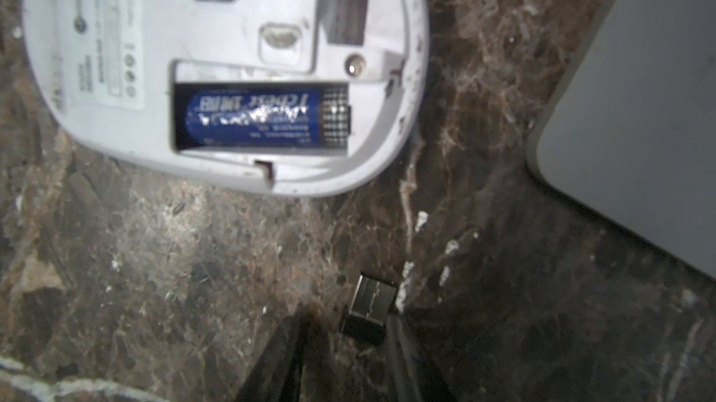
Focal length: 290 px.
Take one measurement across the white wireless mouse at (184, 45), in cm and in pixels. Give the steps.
True size ≈ 9.2 cm
Edges: (26, 45), (428, 45)
Apparent size = 428 - 26 = 402 px
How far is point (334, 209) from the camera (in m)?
0.094
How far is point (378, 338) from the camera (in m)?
0.097
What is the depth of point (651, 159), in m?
0.083
